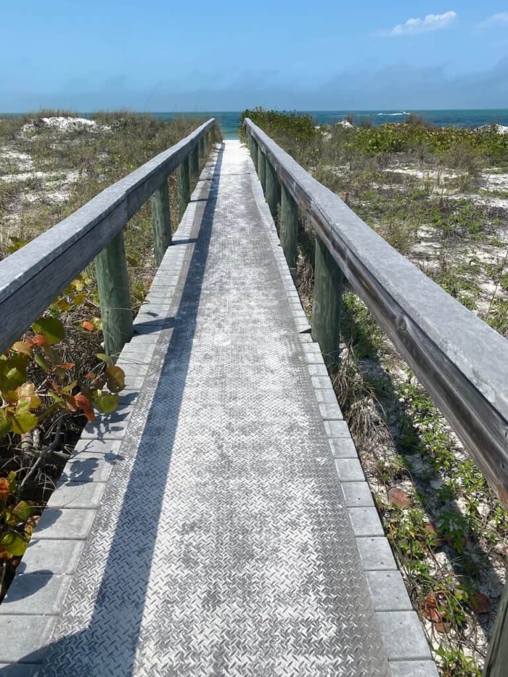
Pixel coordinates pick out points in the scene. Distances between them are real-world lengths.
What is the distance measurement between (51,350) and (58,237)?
67cm

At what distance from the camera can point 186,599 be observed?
65.4 inches

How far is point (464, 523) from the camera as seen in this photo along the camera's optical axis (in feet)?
7.29

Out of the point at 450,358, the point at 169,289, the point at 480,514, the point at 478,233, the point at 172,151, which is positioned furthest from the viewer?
the point at 478,233

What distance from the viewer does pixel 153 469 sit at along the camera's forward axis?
87.2 inches

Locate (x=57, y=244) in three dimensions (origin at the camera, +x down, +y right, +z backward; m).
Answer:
(-0.35, -0.74, -1.89)

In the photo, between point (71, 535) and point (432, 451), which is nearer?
point (71, 535)

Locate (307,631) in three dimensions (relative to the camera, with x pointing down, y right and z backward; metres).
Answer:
(0.91, 0.17, -1.57)

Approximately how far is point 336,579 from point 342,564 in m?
0.07

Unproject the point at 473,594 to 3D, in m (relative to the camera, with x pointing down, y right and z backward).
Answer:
(0.98, 0.84, -1.94)

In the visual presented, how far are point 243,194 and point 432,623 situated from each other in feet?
25.1

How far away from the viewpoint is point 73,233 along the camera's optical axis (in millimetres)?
2059

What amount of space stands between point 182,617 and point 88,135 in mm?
19922

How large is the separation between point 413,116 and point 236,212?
18.7 m

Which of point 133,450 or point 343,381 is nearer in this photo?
point 133,450

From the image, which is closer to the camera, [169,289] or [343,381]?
[343,381]

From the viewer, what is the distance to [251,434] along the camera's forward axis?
2.46 meters

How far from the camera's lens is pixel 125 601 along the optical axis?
165cm

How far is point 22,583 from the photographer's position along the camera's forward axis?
66.3 inches

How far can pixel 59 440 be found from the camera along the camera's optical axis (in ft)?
9.18

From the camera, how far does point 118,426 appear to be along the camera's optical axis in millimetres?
2494

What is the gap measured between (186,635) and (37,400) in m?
1.10

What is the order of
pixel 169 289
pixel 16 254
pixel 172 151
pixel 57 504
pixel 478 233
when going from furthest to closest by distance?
pixel 478 233
pixel 172 151
pixel 169 289
pixel 57 504
pixel 16 254
